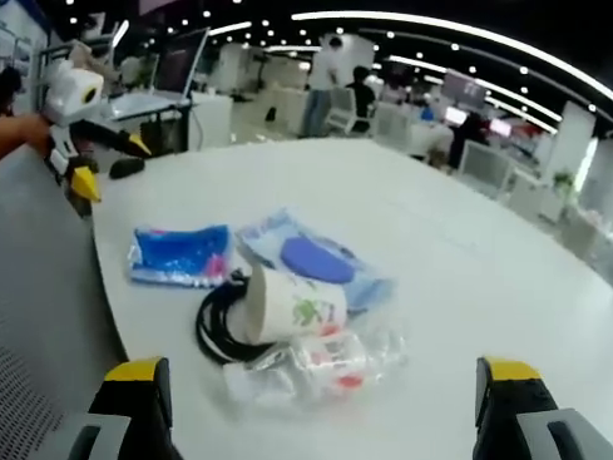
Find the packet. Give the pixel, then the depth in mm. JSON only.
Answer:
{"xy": [179, 255], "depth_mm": 310}

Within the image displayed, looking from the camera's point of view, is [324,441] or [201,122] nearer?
[324,441]

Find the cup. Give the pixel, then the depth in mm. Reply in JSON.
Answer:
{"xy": [293, 305], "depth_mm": 216}

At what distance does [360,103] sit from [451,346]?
3145 mm

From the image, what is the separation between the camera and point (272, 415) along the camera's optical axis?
18.6 cm

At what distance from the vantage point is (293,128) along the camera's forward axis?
4444mm

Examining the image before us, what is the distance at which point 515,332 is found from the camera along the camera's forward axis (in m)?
0.298

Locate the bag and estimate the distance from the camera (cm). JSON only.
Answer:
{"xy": [317, 260], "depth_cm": 36.2}

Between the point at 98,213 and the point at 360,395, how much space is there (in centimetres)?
50.9

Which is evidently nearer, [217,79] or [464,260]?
[464,260]

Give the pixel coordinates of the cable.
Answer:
(216,320)

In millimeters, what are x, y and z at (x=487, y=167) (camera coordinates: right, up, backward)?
(1445, 533, -1754)

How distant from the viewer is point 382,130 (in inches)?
102.52

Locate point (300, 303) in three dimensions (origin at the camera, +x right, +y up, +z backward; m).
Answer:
(-0.006, -0.062, -0.219)

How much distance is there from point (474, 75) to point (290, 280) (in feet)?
19.904

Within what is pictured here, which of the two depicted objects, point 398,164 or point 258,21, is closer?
point 398,164

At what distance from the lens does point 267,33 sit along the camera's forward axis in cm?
430.6

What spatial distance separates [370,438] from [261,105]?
563.5cm

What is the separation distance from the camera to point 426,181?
86.6 cm

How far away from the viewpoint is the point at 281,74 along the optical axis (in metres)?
4.743

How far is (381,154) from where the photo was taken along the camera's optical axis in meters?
1.047

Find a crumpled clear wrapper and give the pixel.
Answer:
[327,357]
